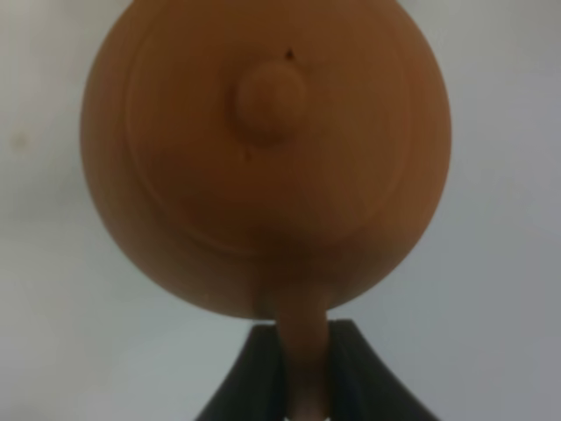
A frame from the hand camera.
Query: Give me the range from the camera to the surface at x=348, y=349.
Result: About 3.9 inches from the camera.
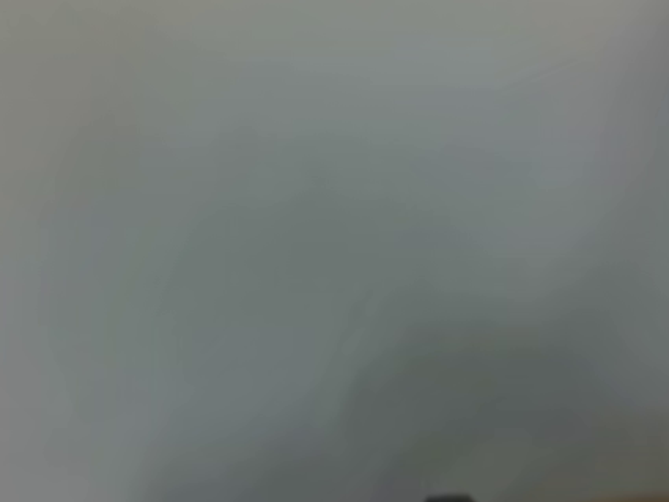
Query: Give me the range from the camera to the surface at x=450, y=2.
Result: About 7.0 inches from the camera.
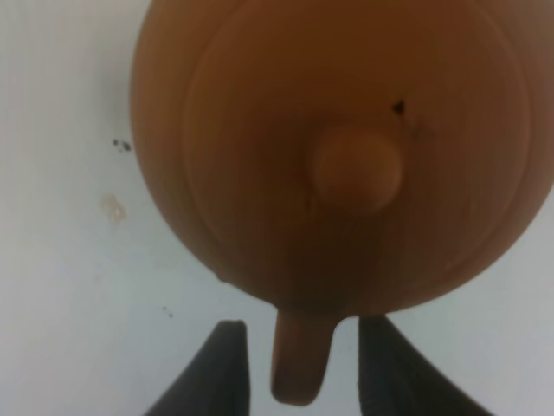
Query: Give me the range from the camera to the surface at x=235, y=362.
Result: About 3.8 inches from the camera.
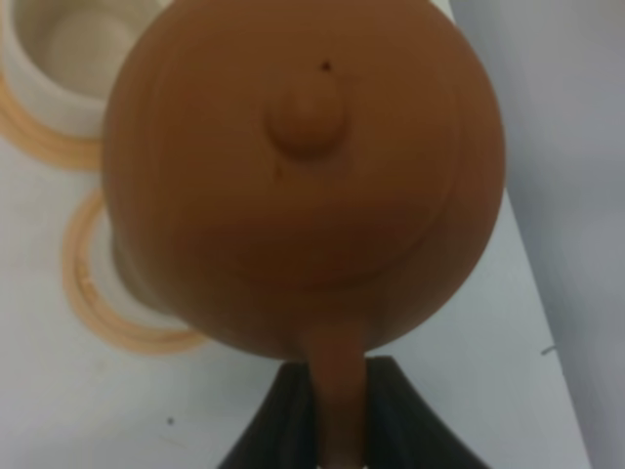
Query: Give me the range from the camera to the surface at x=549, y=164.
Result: About 13.5 inches from the camera.
